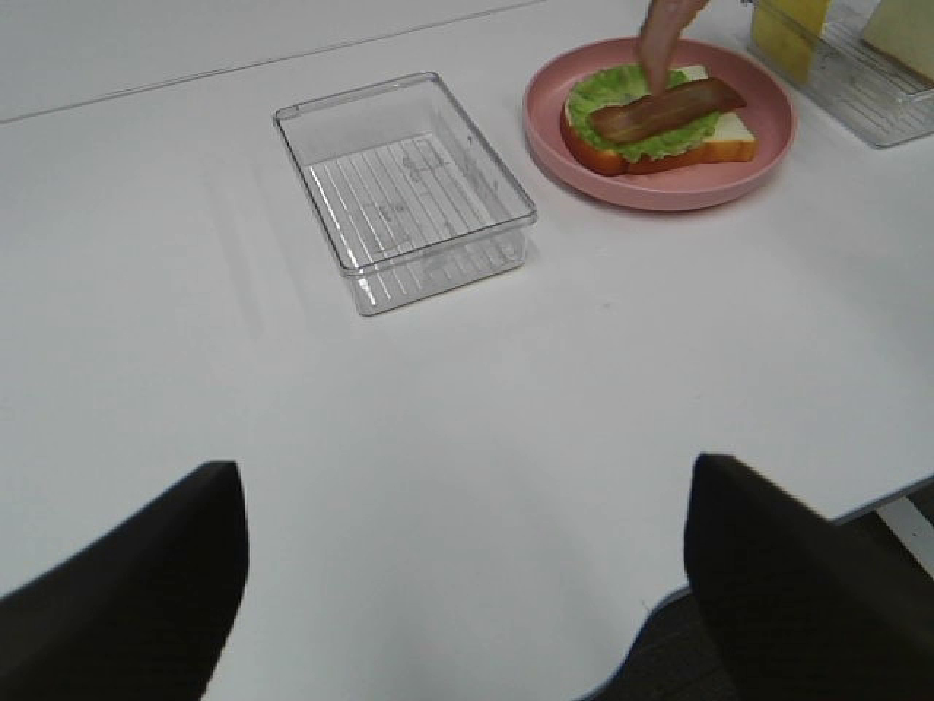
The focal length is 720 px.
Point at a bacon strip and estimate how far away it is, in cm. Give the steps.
Pixel: (631, 123)
Endpoints: (596, 131), (733, 90)
Size in the image = sqrt((733 - 596)^2 + (131 - 90)^2) = 143 px
True size: about 11.7 cm
Depth = focal length * true size / size in the image = 720 * 11.7 / 143 = 58.9 cm
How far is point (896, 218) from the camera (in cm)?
52.2
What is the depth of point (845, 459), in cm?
39.6
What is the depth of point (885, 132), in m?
0.57
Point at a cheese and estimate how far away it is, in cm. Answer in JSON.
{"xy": [899, 29], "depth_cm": 63.4}
